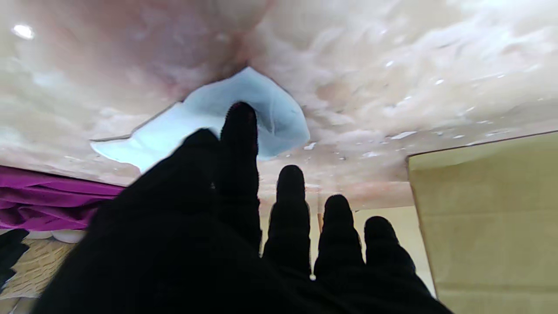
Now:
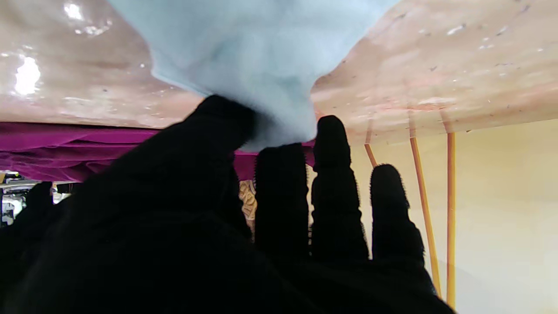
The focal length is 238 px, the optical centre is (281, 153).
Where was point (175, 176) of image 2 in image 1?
on the gripper
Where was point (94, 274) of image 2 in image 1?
on the gripper
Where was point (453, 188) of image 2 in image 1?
hidden
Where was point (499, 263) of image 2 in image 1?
out of view
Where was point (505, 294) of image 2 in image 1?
out of view
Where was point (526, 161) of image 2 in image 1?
hidden
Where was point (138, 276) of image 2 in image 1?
on the gripper
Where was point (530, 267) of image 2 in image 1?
out of view
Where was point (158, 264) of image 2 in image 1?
on the gripper
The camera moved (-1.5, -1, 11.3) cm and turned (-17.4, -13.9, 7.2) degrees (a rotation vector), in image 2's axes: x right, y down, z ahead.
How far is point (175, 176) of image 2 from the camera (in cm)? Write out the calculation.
Match in image 1: it moves with the camera, so can't triangulate
Depth ≈ 6.2 cm
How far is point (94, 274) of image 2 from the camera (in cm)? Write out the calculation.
Match in image 1: it moves with the camera, so can't triangulate
Depth ≈ 4.5 cm
